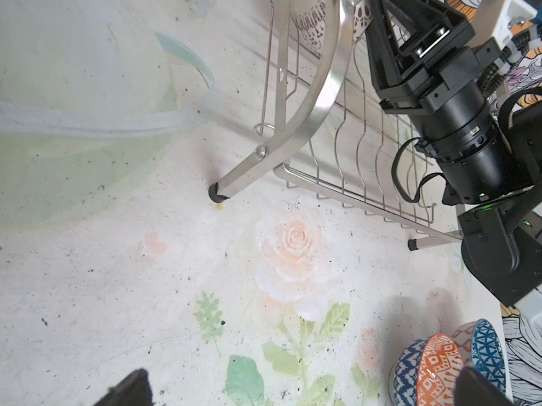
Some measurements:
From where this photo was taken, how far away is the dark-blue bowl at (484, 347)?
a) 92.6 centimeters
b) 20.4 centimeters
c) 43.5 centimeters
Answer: c) 43.5 centimeters
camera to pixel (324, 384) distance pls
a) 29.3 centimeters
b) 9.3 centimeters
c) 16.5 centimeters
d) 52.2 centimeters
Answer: a) 29.3 centimeters
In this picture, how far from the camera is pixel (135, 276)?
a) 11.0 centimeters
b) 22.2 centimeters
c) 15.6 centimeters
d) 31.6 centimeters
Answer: b) 22.2 centimeters
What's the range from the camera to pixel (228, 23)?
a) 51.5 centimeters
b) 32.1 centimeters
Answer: b) 32.1 centimeters
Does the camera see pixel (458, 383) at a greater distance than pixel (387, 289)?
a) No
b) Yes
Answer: a) No
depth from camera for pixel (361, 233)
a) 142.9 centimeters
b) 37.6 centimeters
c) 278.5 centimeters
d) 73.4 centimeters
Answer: b) 37.6 centimeters
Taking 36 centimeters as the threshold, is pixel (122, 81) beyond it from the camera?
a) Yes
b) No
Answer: b) No
